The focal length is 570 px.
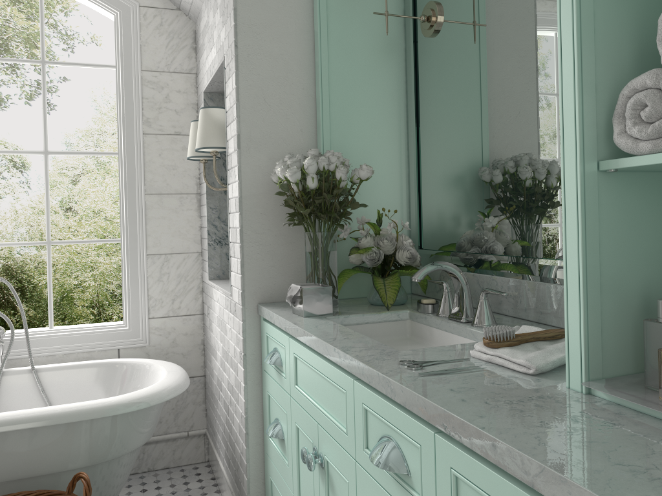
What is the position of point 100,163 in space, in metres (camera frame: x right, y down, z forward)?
(-3.26, -0.86, 8.11)

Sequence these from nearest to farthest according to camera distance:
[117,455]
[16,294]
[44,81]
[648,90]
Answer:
1. [648,90]
2. [117,455]
3. [16,294]
4. [44,81]

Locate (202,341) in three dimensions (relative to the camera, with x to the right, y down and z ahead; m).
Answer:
(-0.80, 0.74, 3.57)

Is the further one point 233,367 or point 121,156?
point 121,156

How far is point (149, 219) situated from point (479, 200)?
2111 millimetres

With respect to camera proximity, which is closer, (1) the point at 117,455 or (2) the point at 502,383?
(2) the point at 502,383

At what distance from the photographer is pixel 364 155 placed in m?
2.58

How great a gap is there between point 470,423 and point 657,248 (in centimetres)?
56

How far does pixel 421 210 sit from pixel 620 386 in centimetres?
154

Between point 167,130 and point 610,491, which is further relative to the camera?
point 167,130

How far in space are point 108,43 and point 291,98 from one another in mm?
6683

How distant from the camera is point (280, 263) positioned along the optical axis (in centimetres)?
250

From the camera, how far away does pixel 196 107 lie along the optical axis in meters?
3.56

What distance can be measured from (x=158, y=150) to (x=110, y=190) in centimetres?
511

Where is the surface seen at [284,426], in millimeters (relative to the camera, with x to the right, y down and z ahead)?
(-176, 764, 2157)

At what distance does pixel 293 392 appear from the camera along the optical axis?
6.56ft

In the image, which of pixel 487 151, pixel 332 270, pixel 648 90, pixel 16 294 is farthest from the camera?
pixel 16 294

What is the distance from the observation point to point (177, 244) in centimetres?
352

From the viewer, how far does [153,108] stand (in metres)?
3.47

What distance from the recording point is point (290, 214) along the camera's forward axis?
2.33 metres

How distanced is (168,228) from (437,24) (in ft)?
6.61

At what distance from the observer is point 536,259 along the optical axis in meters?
1.85

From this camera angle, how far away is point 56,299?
7.90 m
